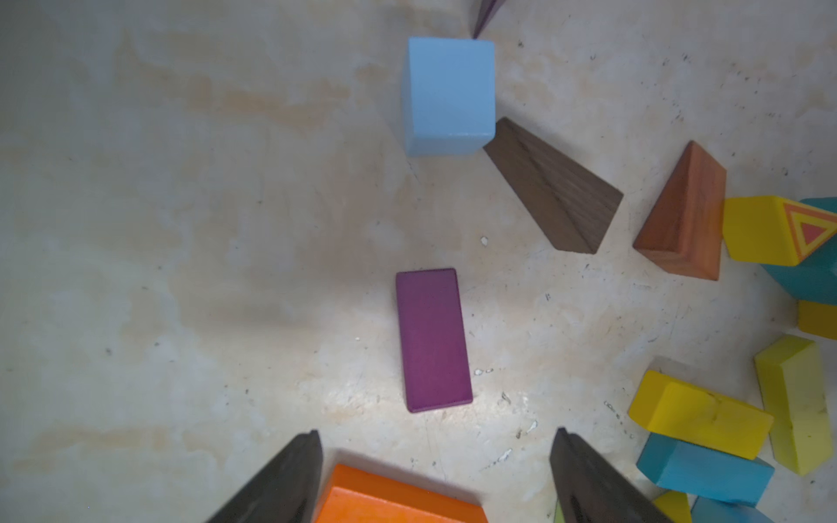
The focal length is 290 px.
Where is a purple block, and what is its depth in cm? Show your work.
Position in the image: (433, 339)
Endpoints: (400, 343), (464, 336)
Size in pixels = √((464 - 400)² + (343 - 336)²) = 64 px
Actual size ≈ 3.0 cm
Distance from the camera = focal length × actual size / size in pixels = 290 × 3.0 / 64 = 13.6 cm
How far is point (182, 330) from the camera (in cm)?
12.4
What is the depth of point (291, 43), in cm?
11.4
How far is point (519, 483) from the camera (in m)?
0.167
